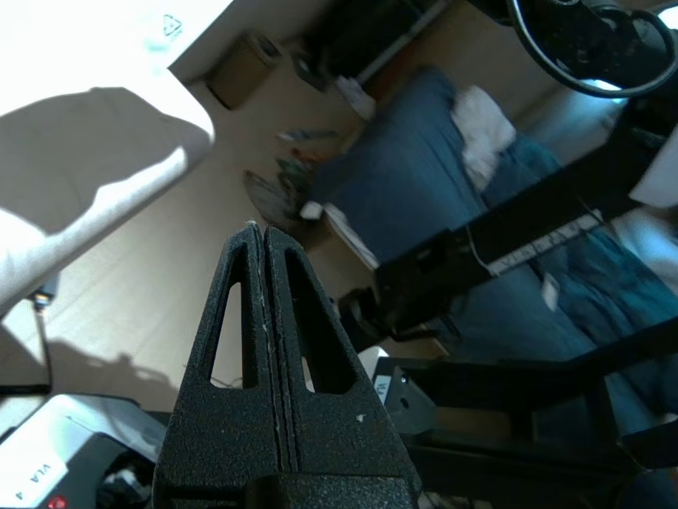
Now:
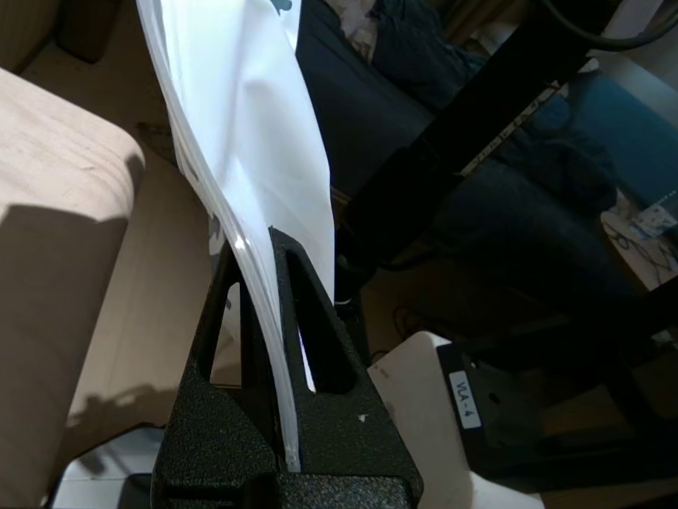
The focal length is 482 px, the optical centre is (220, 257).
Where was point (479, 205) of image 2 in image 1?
[541, 362]
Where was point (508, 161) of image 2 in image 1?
[593, 336]
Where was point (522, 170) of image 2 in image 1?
[605, 351]
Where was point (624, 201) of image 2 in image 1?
out of view
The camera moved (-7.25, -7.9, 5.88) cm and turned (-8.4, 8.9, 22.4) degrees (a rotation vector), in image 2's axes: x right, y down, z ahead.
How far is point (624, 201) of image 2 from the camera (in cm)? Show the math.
In image 1: out of view, so can't triangulate
Estimated depth ≈ 194.4 cm
